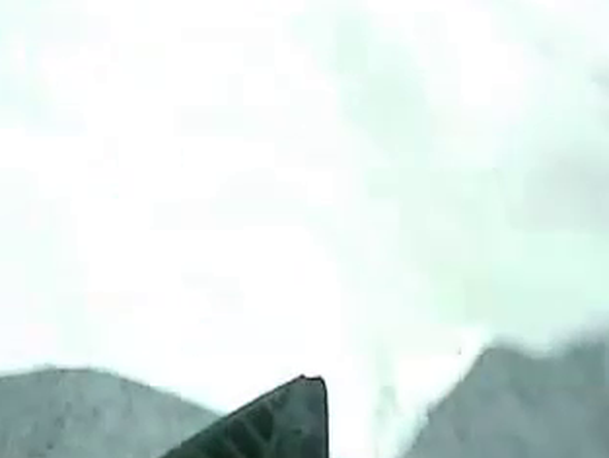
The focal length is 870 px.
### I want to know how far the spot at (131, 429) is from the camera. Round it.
approx. 23 cm

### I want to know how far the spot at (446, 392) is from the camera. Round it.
approx. 22 cm

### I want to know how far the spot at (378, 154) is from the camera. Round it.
approx. 21 cm

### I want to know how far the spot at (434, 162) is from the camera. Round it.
approx. 20 cm

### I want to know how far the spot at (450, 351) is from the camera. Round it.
approx. 22 cm

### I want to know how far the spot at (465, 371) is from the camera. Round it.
approx. 22 cm

